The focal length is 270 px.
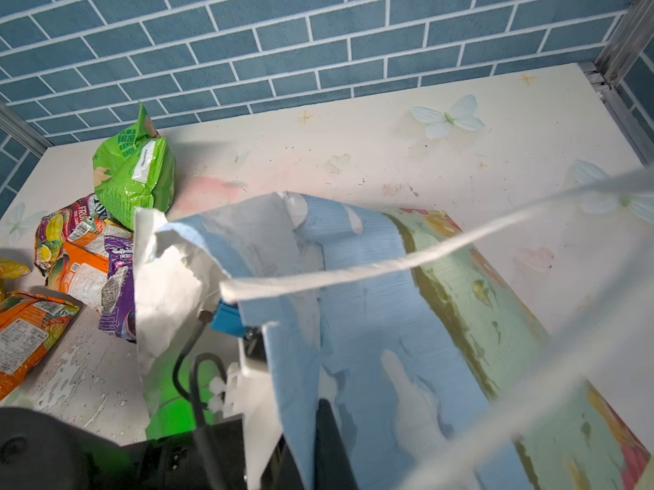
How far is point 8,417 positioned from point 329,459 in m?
0.094

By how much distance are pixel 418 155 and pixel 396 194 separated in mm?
80

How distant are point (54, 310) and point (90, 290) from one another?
0.243 ft

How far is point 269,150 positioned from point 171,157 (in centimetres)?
16.8

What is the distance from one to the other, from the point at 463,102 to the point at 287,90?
0.322m

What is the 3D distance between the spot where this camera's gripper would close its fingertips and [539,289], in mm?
344

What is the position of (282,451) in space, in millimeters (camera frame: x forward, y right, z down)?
(69, -12, 50)

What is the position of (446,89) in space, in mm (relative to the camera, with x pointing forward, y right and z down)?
(519, 211, -258)

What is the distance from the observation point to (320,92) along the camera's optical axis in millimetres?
561

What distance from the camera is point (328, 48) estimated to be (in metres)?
0.496

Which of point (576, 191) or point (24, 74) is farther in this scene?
point (24, 74)

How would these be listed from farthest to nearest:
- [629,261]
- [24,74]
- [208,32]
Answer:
[24,74], [208,32], [629,261]

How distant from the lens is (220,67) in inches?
20.38

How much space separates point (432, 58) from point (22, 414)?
63.0 cm

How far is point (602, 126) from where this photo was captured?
0.433 meters

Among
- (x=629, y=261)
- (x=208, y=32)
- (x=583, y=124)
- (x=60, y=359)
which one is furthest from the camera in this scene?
(x=208, y=32)

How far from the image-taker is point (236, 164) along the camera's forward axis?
1.666 ft

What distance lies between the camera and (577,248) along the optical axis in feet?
1.153

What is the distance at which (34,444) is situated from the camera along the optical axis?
7.0 cm

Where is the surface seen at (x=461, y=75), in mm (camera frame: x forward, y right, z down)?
(541, 245, -291)

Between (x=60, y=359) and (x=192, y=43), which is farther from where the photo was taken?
(x=192, y=43)

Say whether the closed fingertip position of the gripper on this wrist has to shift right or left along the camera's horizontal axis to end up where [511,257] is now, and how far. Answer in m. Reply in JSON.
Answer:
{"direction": "right", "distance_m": 0.230}

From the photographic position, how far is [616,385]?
0.922ft

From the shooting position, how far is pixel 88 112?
591mm

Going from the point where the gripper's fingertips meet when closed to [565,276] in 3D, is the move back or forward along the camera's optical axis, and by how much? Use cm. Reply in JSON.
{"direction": "forward", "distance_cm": 24.4}

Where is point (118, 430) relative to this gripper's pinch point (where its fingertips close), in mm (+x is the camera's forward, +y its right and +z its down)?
(218, -249, 159)

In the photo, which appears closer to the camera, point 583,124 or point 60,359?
point 60,359
